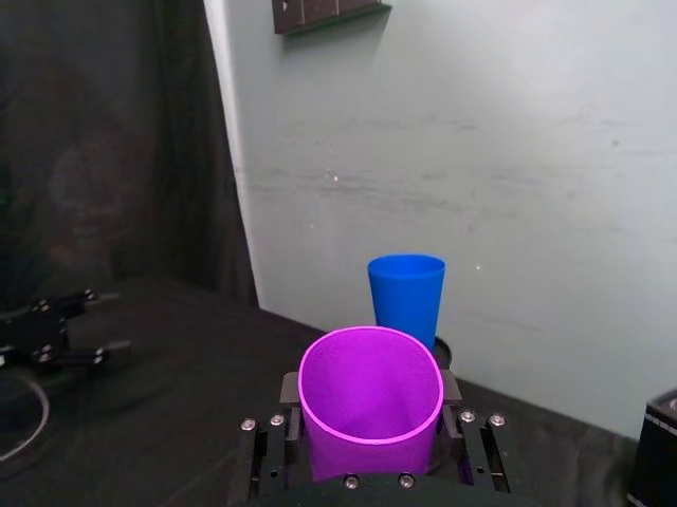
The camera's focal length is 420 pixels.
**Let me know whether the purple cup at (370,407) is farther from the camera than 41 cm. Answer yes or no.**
no

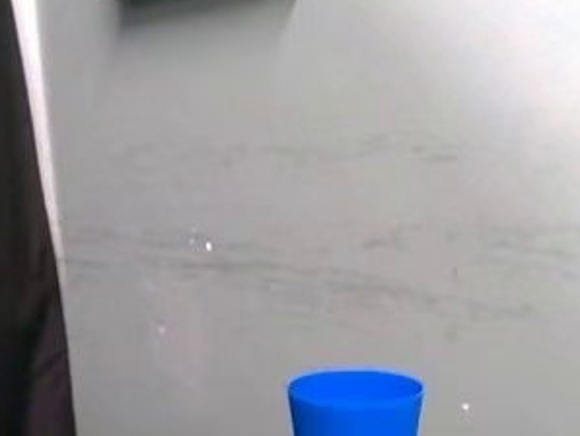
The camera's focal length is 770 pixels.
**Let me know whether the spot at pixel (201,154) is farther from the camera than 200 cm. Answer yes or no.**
no

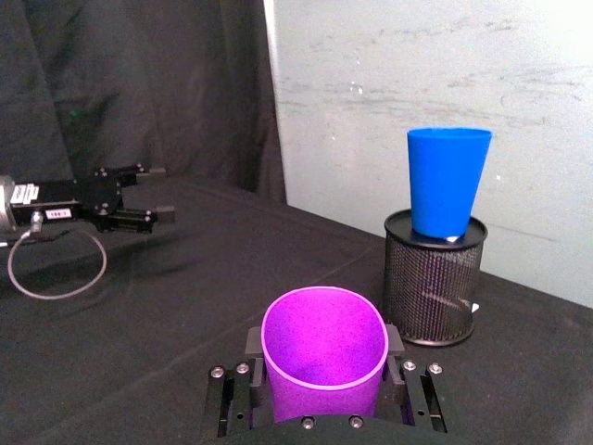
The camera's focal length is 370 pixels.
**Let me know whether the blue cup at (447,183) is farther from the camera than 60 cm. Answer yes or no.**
no

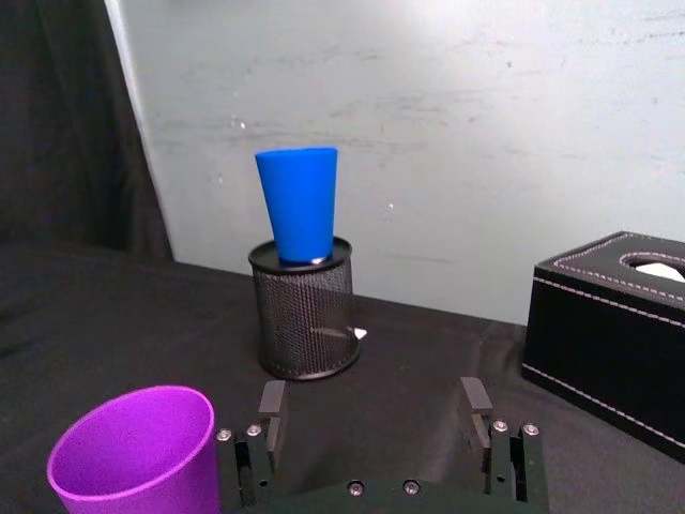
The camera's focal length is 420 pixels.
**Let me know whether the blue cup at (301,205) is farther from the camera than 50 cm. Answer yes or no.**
no

